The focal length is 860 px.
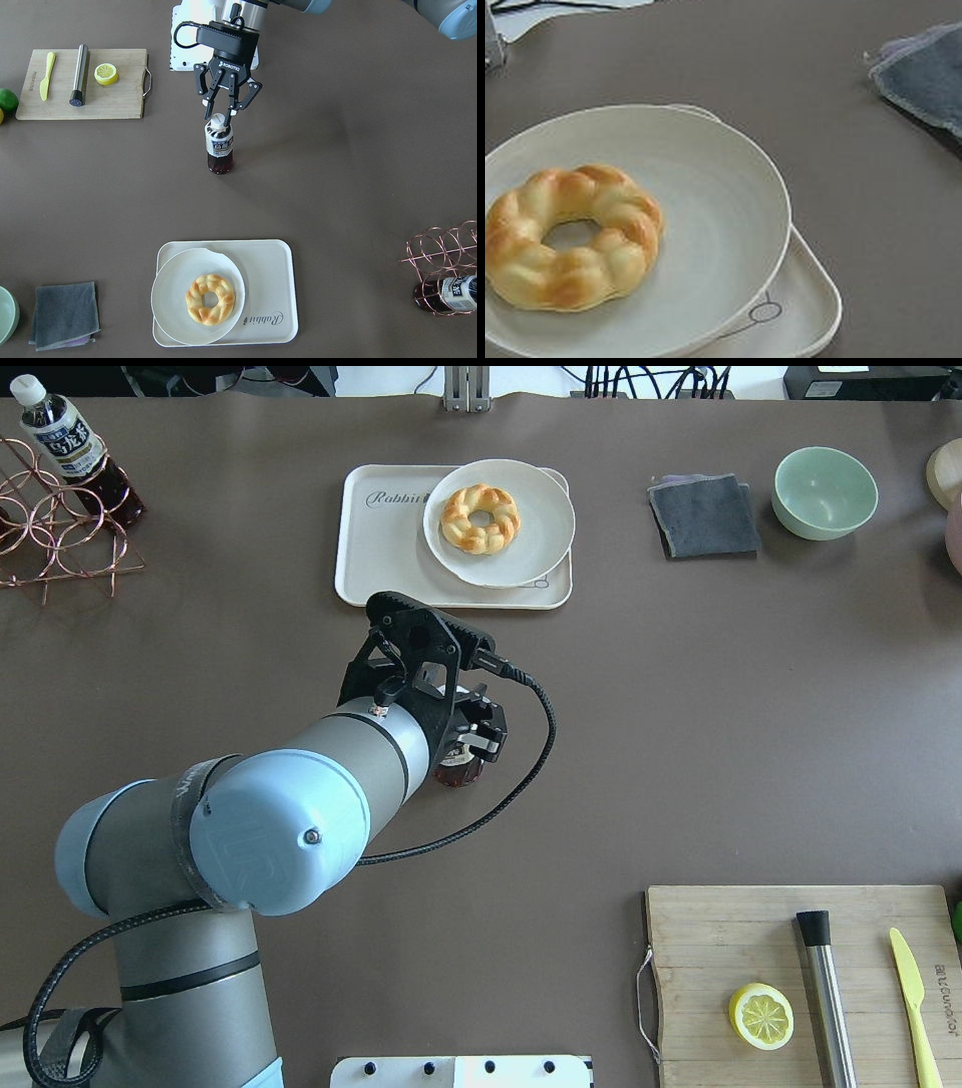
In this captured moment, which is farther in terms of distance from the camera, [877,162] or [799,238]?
[877,162]

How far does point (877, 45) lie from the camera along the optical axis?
0.64m

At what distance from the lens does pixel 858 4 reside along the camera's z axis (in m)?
0.68

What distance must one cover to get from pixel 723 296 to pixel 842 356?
74mm

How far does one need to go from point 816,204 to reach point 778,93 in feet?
0.36

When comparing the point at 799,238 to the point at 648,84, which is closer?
the point at 799,238

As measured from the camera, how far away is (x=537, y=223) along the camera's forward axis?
499 mm

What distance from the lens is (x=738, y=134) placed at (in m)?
0.54

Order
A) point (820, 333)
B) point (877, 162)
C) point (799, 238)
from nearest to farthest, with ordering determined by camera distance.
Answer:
point (820, 333), point (799, 238), point (877, 162)

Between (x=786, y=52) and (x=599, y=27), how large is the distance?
14.6cm

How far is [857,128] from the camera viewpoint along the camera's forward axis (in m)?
0.58

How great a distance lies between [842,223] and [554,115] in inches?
8.56

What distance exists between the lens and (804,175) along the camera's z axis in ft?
1.80

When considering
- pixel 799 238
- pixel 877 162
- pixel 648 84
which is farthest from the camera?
pixel 648 84

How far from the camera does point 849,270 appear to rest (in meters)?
0.49

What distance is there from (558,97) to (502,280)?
0.19 meters

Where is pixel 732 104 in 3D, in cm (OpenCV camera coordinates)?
(0.7, -5.1, 60.3)

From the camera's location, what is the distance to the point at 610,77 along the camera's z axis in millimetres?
632

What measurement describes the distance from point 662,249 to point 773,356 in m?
0.10

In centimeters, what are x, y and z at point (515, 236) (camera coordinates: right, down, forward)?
(-11.5, 3.2, 48.0)

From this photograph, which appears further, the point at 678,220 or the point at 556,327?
the point at 678,220

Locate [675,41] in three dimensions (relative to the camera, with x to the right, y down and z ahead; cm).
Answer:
(-3.6, -10.1, 65.8)

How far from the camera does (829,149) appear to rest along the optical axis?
56.5 cm
